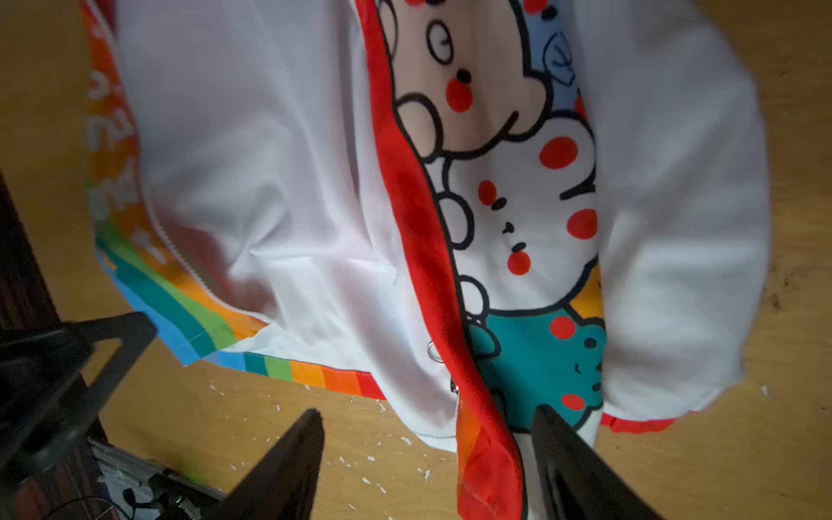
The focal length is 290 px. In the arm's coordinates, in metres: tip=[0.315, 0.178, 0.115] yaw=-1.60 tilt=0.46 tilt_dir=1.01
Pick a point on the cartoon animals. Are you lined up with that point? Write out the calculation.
Cartoon animals: pixel (517, 203)
Going straight down, the gripper lands at: (462, 343)
Gap right in the picture ~ 0.019 m
Gap up in the picture ~ 0.062 m
Picture right, in the arm's axes = (cos(yaw), sin(yaw)) = (cos(-1.60), sin(-1.60)) = (-0.029, -1.000)
Picture up, in the arm's axes = (-sin(yaw), cos(yaw)) = (1.000, -0.029)
Move = gap right * picture right + gap up * picture up = 0.019 * (-0.029, -1.000) + 0.062 * (1.000, -0.029) = (0.061, -0.021) m
Target = tip + move = (0.315, 0.178) + (0.061, -0.021) = (0.376, 0.157) m
Distance to move = sqrt(0.061**2 + (-0.021)**2) = 0.065 m
Lined up (within 0.02 m)? 0.065 >= 0.02, so no
